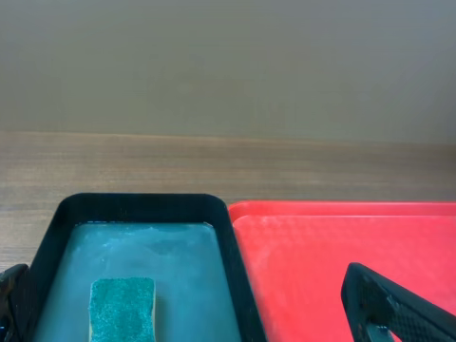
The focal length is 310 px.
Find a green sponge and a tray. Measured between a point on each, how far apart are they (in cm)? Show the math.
Green sponge: pixel (123, 297), depth: about 24.9 cm
Tray: pixel (422, 241), depth: about 37.8 cm
Gap in the image plane: about 34.2 cm
Depth gap = 37.8 - 24.9 = 12.9 cm
Straight-line distance = sqrt(gap in the image plane^2 + depth gap^2) = sqrt(34.2^2 + 12.9^2) = 36.6 cm
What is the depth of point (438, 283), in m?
0.320
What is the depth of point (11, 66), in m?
0.535
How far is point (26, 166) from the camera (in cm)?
47.9
